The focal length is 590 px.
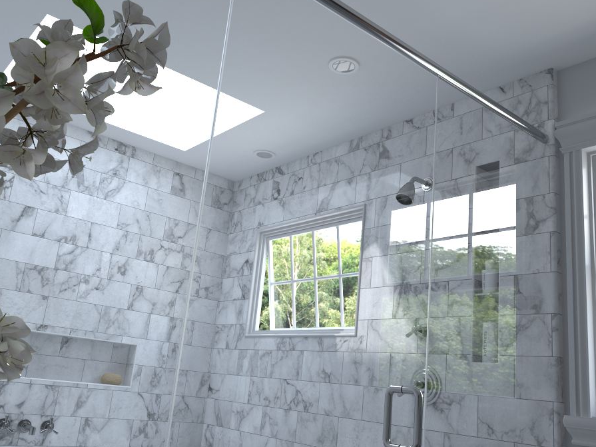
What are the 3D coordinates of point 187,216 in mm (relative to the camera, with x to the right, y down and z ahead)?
(-1133, -75, 6046)

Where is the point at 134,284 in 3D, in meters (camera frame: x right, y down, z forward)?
(-1.51, 0.57, 5.44)

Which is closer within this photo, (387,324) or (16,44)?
(16,44)

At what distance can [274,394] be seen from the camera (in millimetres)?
4788

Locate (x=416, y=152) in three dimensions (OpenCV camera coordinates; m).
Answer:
(1.19, -0.71, 5.93)

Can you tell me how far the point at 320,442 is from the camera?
4340 mm

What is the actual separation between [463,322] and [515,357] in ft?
1.59

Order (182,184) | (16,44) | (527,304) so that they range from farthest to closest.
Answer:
(182,184), (527,304), (16,44)

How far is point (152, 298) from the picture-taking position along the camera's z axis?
5441mm

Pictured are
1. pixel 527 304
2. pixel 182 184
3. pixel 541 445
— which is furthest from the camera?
pixel 182 184

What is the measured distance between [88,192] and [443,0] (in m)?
4.40

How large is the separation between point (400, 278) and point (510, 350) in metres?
1.06

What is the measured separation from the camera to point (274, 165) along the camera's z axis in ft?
20.7

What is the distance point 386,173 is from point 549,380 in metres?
3.80

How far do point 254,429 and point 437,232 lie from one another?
7.71 ft

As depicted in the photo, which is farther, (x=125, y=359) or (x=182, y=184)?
(x=182, y=184)

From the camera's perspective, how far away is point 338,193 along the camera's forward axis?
584 centimetres

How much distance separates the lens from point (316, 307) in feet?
17.5

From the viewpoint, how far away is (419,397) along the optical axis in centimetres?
163

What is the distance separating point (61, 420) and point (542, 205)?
470 cm

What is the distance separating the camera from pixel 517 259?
5344mm

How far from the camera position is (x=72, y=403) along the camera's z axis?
15.4 feet

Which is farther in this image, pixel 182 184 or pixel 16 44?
pixel 182 184
